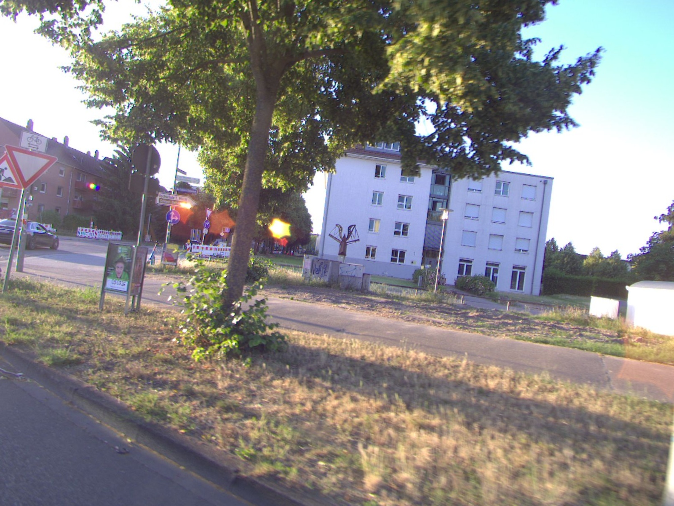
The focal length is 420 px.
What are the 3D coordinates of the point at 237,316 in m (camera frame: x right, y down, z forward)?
(-1.44, 0.90, 6.10)

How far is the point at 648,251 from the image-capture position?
108 ft

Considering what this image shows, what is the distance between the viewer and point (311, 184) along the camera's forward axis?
30.9 feet

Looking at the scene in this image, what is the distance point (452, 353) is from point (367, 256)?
1387 inches

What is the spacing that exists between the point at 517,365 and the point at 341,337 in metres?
3.30

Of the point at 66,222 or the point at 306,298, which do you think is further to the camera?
the point at 66,222

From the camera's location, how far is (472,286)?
34.1 m

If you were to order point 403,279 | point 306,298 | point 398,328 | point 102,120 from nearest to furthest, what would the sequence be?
point 102,120 < point 398,328 < point 306,298 < point 403,279

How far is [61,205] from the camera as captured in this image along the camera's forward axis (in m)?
60.1

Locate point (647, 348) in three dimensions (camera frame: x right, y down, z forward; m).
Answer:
(8.76, 2.58, 11.37)

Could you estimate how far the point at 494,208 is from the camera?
4292 centimetres

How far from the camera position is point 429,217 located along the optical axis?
43345 mm

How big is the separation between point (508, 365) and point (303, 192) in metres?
5.44

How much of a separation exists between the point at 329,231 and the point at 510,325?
30165 mm

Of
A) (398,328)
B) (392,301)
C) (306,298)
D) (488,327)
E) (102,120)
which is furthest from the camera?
(392,301)

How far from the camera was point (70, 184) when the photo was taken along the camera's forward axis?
61811 mm

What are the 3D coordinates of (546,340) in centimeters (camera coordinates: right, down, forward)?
(543, 218, 1051)

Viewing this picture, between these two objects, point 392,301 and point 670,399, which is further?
point 392,301

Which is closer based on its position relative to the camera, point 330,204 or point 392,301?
point 392,301

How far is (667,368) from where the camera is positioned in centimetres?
835

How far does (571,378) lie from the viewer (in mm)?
6685

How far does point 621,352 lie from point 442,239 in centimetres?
3458

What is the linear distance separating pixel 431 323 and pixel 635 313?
14.9 metres
